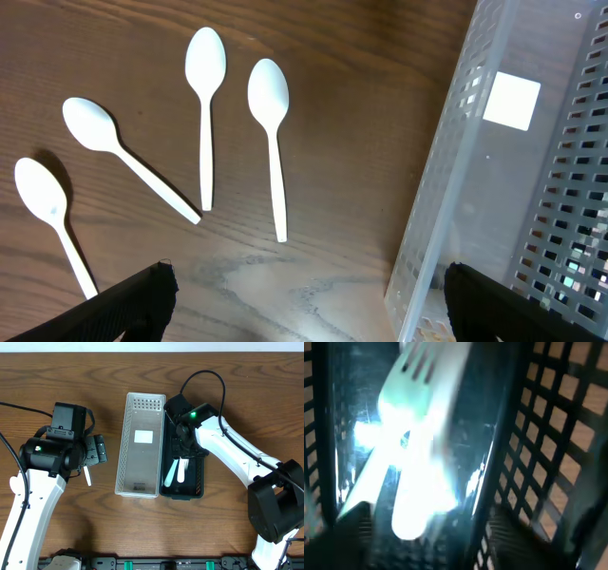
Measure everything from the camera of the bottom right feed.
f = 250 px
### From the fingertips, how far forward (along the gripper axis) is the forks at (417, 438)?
4.1 centimeters

